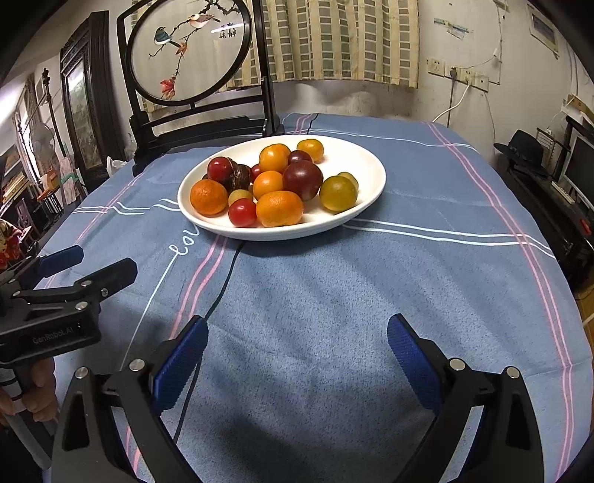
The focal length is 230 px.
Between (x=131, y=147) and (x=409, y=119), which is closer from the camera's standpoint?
(x=409, y=119)

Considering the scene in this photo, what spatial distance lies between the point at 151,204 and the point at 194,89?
271 mm

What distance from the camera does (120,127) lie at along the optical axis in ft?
3.550

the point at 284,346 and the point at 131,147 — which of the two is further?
the point at 131,147

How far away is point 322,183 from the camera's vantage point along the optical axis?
0.722ft

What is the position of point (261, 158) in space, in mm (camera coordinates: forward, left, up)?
(280, 48, 124)

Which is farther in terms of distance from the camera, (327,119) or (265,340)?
(327,119)

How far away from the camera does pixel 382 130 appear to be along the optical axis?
1.492 ft

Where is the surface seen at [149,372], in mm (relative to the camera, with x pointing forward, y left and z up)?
(60, 53, -43)

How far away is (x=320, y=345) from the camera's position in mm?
145

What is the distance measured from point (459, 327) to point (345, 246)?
12.4cm

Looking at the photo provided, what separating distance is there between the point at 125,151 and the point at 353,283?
1.823m

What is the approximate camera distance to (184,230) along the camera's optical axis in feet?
0.800

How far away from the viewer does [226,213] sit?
0.815 ft

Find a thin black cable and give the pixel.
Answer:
[225, 284]

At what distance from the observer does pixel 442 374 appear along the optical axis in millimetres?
61

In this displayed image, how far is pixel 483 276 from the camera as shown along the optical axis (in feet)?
0.530

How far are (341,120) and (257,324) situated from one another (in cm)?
54.9
